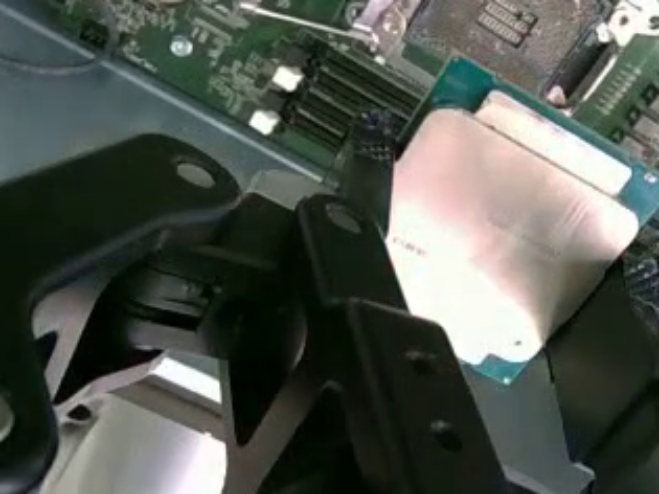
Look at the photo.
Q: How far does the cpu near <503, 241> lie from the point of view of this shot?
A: 5.6 in
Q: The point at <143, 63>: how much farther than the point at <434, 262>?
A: 7.5 in
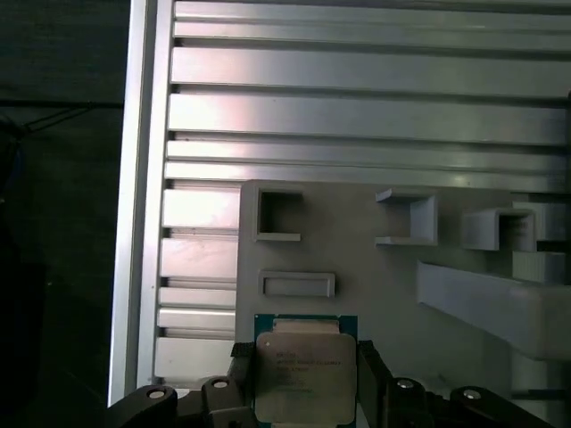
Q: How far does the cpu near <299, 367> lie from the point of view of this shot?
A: 5.9 in
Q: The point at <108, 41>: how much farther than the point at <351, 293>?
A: 35.1 in
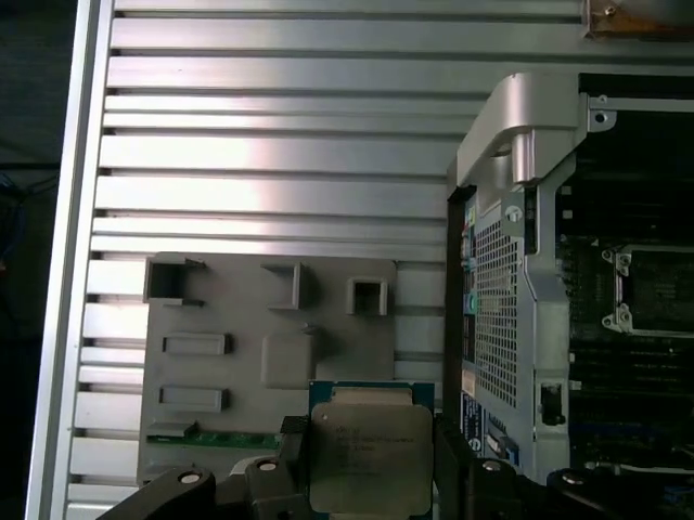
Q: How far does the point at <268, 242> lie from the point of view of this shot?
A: 15.4 in
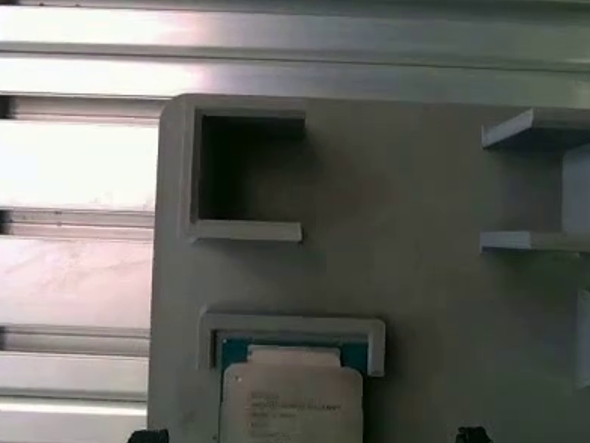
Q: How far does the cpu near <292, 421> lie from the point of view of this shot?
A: 7.2 in
